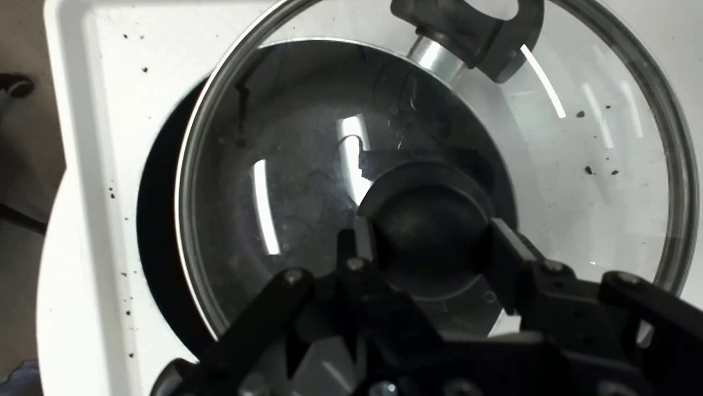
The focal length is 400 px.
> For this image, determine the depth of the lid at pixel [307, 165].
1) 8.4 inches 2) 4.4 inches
1
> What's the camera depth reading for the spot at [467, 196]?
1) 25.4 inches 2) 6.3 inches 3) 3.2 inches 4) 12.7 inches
2
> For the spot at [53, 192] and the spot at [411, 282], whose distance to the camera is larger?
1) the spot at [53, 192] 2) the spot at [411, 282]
1
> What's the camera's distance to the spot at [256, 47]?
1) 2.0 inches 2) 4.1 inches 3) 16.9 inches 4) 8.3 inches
4
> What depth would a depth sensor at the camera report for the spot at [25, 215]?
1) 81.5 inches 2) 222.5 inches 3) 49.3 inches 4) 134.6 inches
3
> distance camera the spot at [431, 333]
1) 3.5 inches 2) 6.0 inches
1
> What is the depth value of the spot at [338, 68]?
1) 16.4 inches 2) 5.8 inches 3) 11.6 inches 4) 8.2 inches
4
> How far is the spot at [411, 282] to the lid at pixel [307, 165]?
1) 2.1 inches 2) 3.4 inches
2
